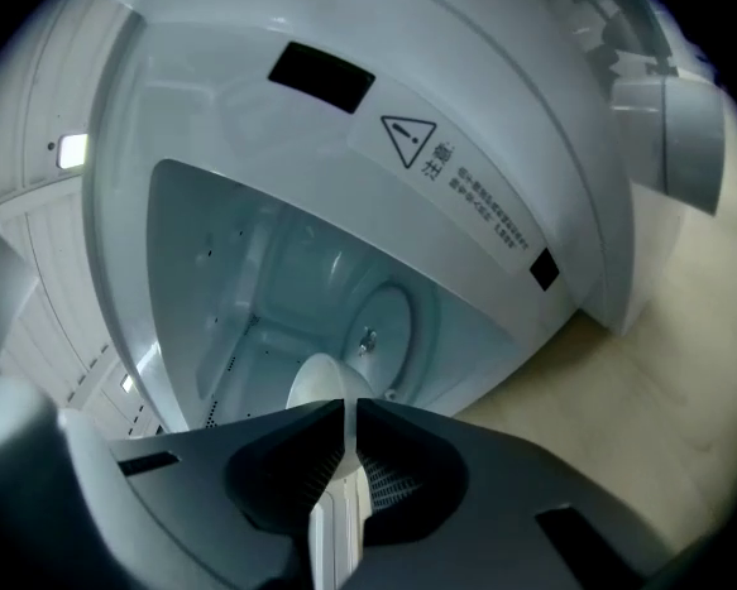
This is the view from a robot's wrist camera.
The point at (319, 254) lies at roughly 31.1 centimeters from the camera.
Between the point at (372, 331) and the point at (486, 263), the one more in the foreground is the point at (486, 263).
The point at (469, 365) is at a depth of 12.4 centimeters.
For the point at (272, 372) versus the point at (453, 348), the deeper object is the point at (272, 372).
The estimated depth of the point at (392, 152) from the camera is 4.3 centimeters.
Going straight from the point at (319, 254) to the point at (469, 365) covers 27.0 centimeters.
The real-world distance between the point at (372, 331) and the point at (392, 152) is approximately 23.6 centimeters.
